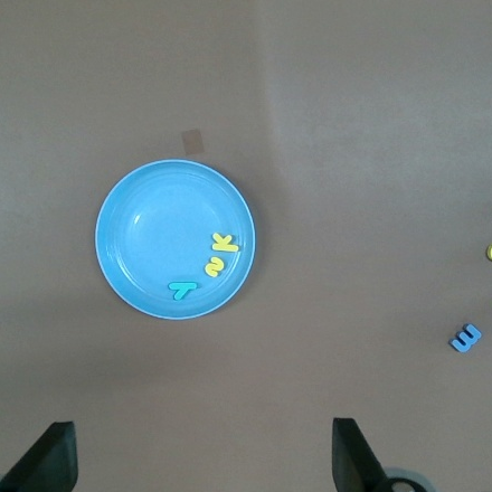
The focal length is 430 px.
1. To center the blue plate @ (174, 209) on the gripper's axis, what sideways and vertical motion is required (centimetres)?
Left: 6.5 centimetres and up: 9.7 centimetres
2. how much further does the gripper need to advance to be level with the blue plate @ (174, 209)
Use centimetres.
39.5 centimetres
